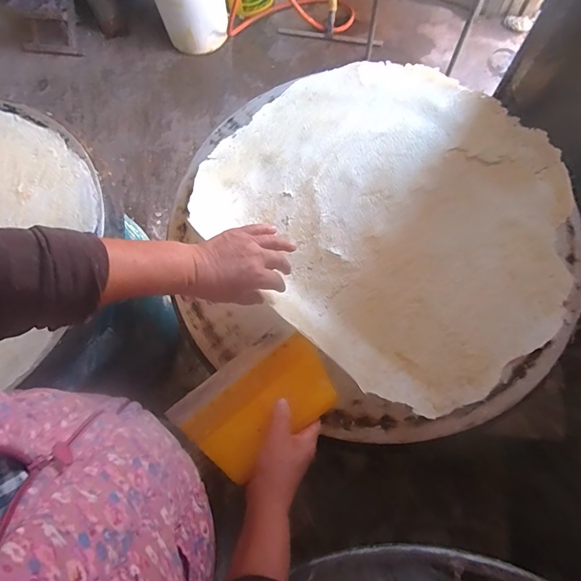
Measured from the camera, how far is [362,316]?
572 mm

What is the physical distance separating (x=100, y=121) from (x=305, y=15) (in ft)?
3.41

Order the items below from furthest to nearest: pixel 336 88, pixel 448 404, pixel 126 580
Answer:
pixel 336 88 > pixel 448 404 > pixel 126 580

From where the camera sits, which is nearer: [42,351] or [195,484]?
[195,484]

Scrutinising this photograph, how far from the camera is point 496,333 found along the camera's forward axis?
0.56 meters

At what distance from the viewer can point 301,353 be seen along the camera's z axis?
0.50m

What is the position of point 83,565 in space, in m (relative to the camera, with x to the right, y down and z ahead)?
(-0.101, 0.134, 0.200)

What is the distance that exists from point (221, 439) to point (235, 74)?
170.5 centimetres

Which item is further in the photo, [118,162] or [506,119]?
[118,162]

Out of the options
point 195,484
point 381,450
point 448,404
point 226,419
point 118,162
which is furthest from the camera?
point 118,162

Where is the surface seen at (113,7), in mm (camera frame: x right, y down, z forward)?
(-800, -1282, 1739)

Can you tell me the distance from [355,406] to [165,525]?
0.30m

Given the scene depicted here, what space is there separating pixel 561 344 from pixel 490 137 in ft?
1.12

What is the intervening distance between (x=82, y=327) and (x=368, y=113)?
600 millimetres

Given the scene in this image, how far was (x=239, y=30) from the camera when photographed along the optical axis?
5.850 ft

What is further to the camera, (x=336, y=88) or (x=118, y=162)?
(x=118, y=162)

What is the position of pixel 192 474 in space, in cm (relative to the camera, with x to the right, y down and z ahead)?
(-10.1, 19.1, 42.2)

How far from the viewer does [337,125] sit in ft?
2.23

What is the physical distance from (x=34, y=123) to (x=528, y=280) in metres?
0.90

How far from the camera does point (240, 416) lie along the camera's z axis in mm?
483

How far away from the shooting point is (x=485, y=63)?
5.534ft

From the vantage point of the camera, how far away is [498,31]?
5.722 feet

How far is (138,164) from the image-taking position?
1578 millimetres
